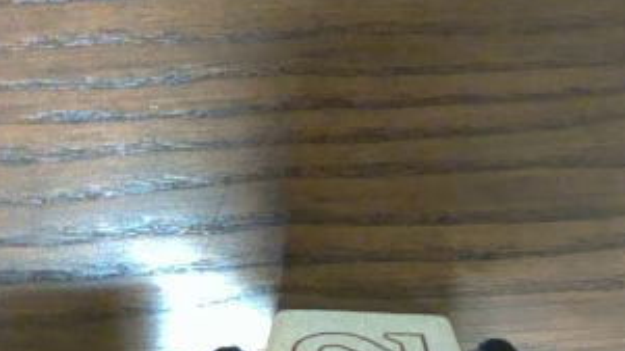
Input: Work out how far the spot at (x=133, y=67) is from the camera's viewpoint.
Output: The spot at (x=133, y=67) sits about 108 mm away.
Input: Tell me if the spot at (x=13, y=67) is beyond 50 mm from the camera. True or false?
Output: true
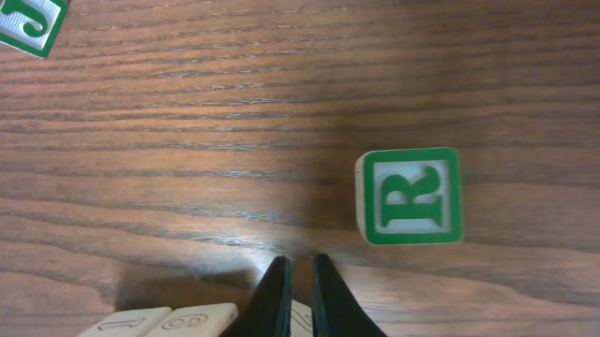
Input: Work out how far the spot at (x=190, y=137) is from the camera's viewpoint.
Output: The spot at (x=190, y=137) sits about 137 mm away.
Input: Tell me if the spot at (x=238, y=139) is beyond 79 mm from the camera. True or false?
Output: true
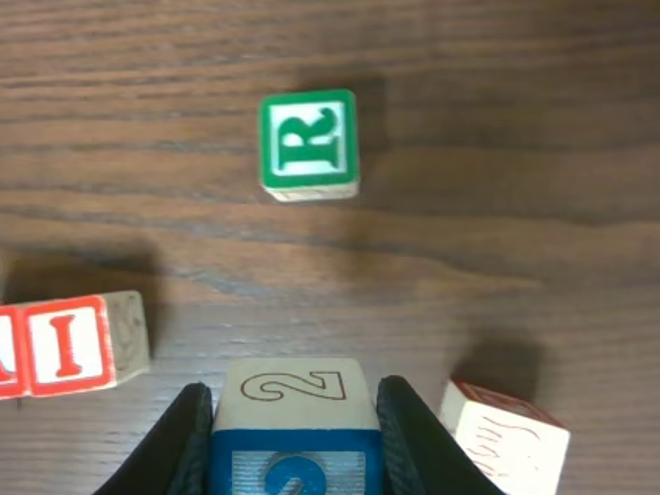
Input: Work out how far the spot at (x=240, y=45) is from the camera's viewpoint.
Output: The spot at (x=240, y=45) sits about 190 mm away.
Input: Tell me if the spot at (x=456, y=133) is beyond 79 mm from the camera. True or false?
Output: true
